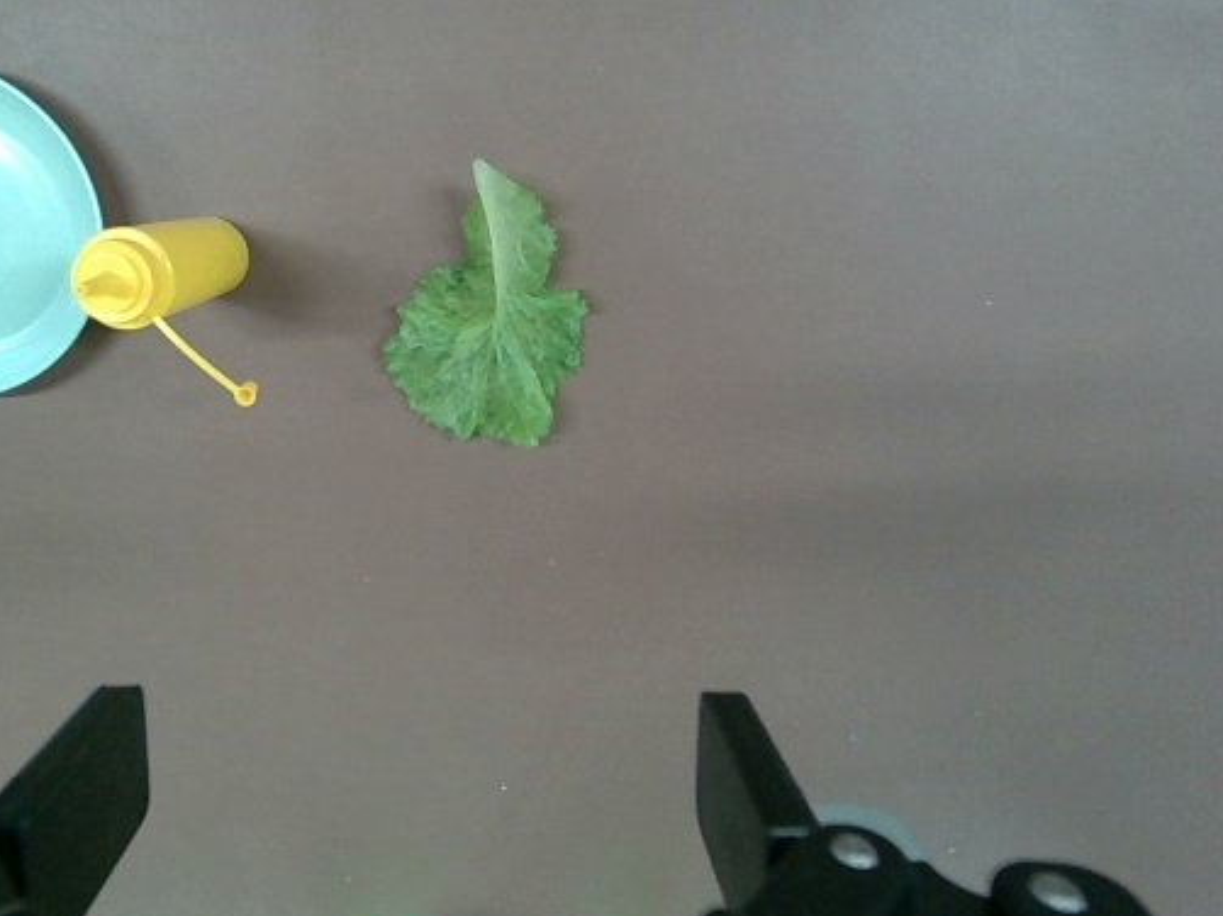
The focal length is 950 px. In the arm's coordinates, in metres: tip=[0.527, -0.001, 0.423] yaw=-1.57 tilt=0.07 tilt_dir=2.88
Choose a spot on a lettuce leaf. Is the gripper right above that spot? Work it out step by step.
Lettuce leaf: pixel (483, 349)
Going straight down, the gripper lands at: (481, 345)
Error right in the image ~ 0.001 m
Error up in the image ~ -0.003 m
Image right, in the arm's axes = (cos(yaw), sin(yaw)) = (cos(-1.57), sin(-1.57)) = (0.001, -1.000)
Image up, in the arm's axes = (-sin(yaw), cos(yaw)) = (1.000, 0.001)
Move = error right * image right + error up * image up = 0.001 * (0.001, -1.000) + (-0.003) * (1.000, 0.001) = (-0.003, -0.001) m
Target = tip + move = (0.527, -0.001) + (-0.003, -0.001) = (0.524, -0.002) m
Length of the move = sqrt((-0.003)**2 + (-0.001)**2) = 0.003 m
Lined up (within 0.02 m)? 0.003 < 0.02, so yes
